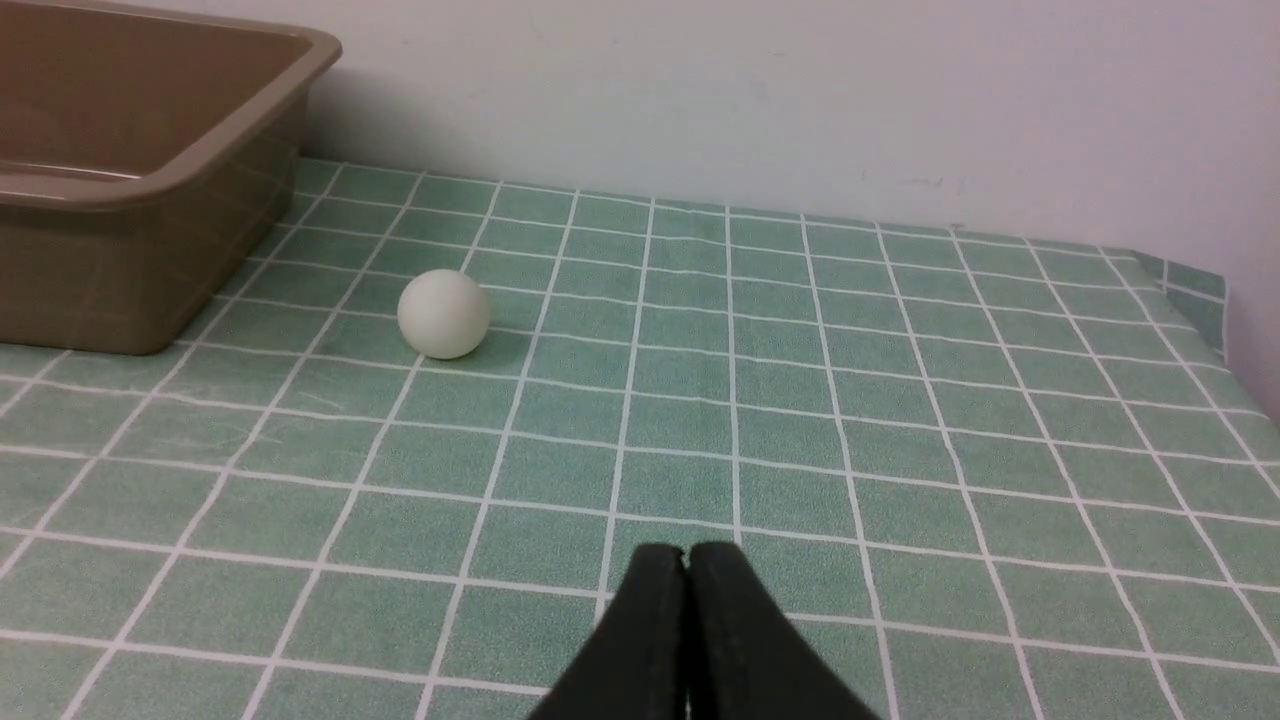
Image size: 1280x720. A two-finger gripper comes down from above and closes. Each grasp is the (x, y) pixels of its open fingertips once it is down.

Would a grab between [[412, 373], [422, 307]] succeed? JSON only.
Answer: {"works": true}

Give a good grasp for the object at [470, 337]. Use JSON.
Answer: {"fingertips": [[373, 333], [509, 353]]}

